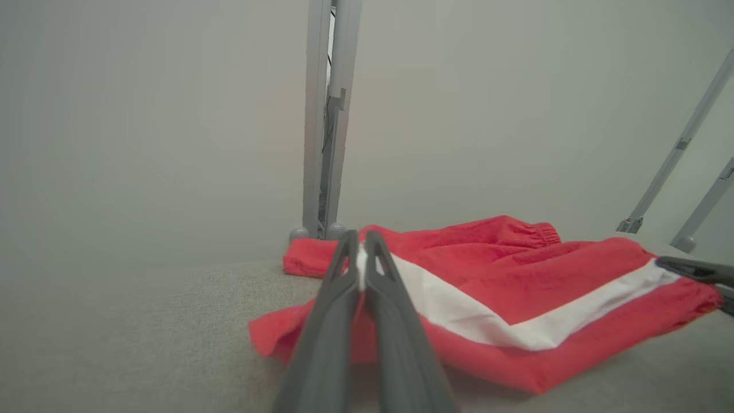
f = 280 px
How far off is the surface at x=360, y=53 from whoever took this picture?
45.6 cm
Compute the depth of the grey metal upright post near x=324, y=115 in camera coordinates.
49.3 cm
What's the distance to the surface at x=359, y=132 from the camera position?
52.2 cm
